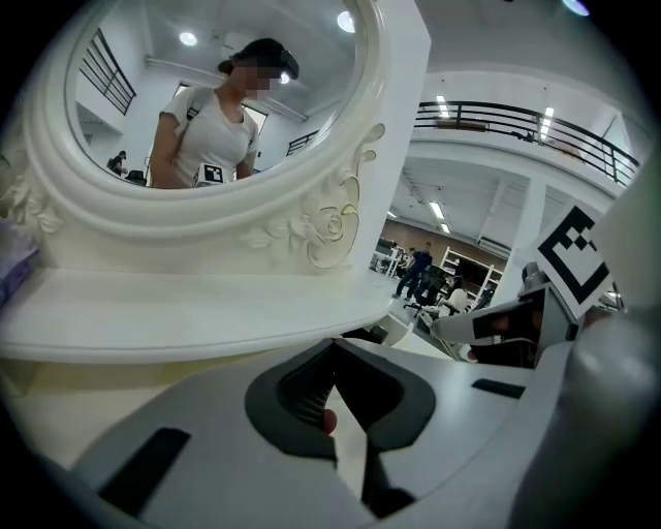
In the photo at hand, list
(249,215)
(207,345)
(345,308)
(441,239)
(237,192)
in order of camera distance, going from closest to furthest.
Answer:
(207,345) < (237,192) < (249,215) < (345,308) < (441,239)

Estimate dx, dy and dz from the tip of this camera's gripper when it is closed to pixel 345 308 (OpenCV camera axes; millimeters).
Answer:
(10, 9, 100)

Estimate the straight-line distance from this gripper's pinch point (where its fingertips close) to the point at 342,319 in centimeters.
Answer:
7.1

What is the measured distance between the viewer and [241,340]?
0.106 m

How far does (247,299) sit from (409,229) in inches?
215.01

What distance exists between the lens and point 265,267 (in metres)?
0.221

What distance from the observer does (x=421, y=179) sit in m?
2.854

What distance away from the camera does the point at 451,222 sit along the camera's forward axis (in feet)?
12.928

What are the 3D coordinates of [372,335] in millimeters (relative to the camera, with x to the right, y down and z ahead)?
(50, 91, 183)

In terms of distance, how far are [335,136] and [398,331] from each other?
0.333 meters

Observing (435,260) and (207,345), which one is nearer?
(207,345)

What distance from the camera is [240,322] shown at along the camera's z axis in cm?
12.2

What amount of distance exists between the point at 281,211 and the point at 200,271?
13.1 centimetres

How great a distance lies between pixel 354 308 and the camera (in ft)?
0.714

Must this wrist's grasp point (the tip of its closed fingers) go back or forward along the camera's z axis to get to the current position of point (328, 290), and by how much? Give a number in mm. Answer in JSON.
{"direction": "forward", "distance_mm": 147}

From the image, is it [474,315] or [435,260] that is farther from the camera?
[435,260]

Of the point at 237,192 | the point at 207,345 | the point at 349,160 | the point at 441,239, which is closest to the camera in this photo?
the point at 207,345

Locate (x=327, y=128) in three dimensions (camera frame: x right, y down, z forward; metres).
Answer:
(-0.007, -0.212, 0.202)

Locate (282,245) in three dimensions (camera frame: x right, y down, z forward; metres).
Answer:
(-0.074, -0.026, 0.226)

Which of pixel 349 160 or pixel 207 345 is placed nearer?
pixel 207 345

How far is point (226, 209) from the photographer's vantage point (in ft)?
0.481

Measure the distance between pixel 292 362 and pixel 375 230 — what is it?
1.390 ft

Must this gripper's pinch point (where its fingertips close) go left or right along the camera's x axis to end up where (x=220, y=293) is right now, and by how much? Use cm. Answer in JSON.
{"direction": "left", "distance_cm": 13.5}

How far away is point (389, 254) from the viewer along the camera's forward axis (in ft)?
16.612

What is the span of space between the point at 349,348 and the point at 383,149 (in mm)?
413

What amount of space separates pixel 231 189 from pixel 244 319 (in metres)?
0.136

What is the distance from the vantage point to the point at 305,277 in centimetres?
27.2
